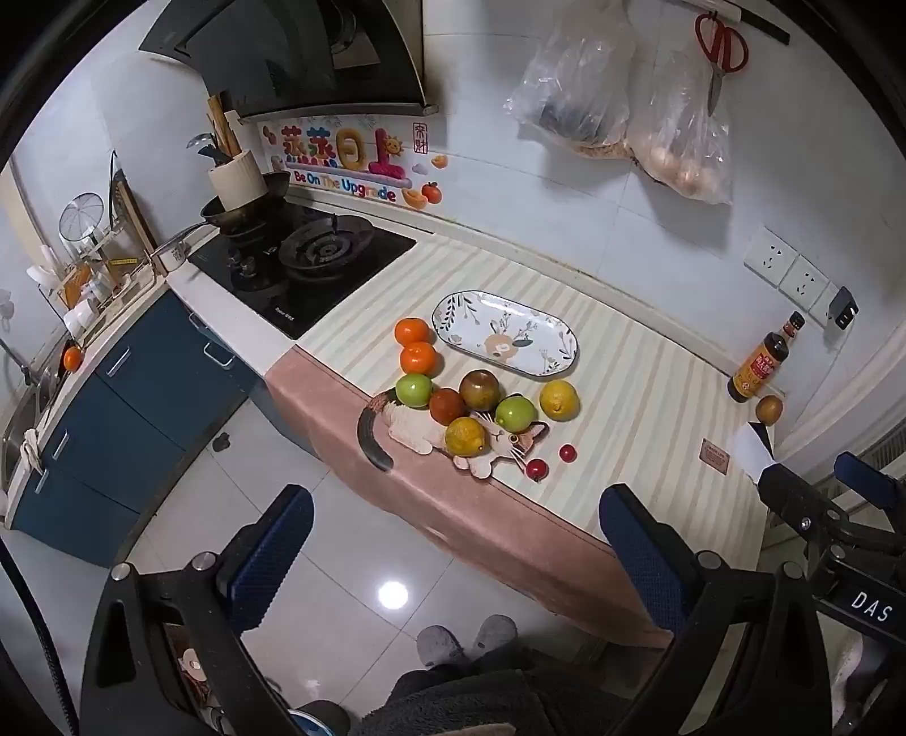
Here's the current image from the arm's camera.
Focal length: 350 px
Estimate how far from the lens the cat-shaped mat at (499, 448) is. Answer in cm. Approx. 53.2 cm.
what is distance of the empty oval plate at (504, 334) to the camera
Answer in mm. Approx. 653 mm.
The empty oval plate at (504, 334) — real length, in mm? Approx. 286 mm.
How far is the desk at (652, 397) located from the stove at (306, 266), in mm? Approx. 784 mm.
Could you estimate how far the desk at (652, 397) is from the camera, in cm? Approx. 58.6 cm.
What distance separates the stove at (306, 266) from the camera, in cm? Approx. 71.3 cm.
